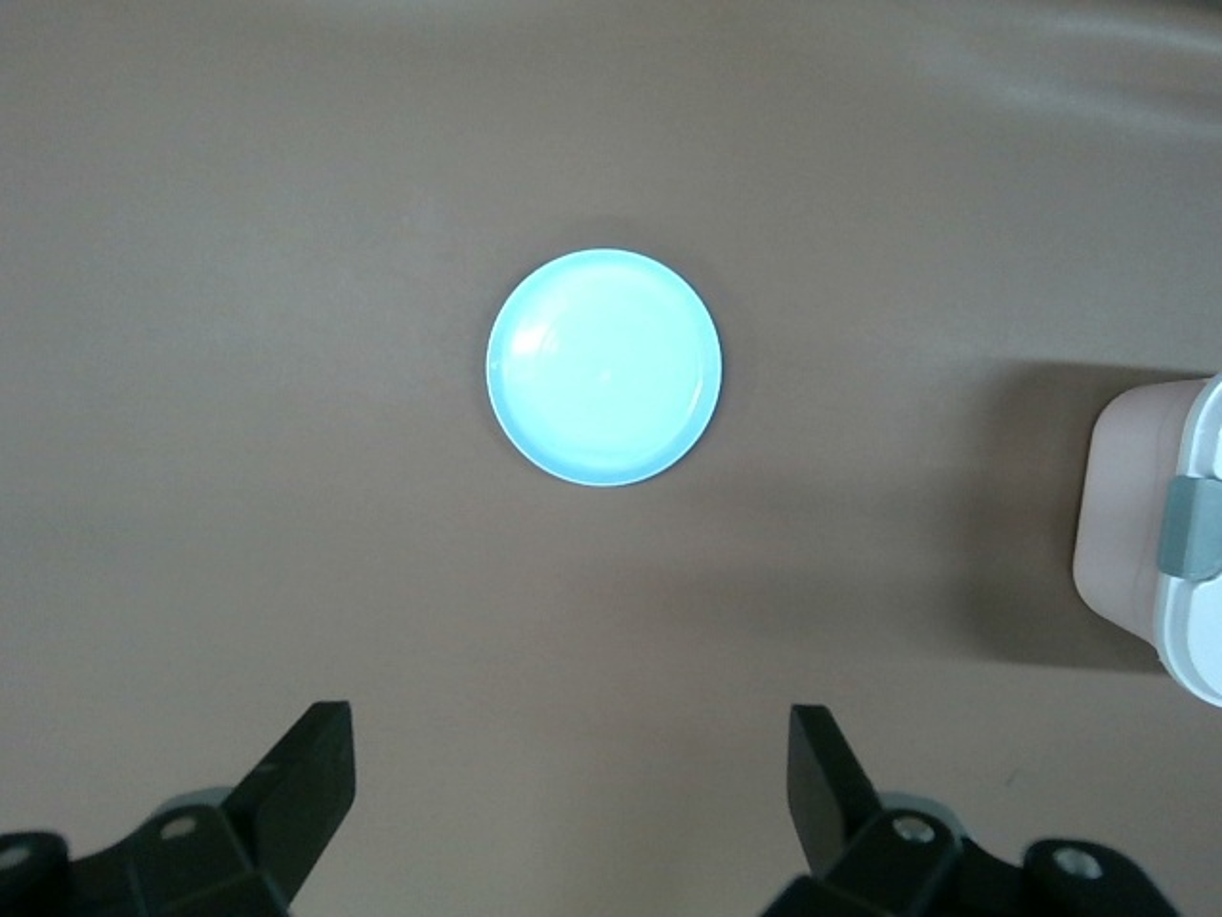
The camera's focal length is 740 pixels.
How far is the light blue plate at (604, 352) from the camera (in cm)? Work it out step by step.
True size ≈ 18.4 cm
Opposite edges: (604, 251), (604, 486)
Size in pixels = 486 - 251 = 235 px
Depth = focal length · true size / size in pixels = 740 · 18.4 / 235 = 57.9 cm
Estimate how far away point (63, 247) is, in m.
0.582
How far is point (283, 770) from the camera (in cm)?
12.1
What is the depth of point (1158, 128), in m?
0.586
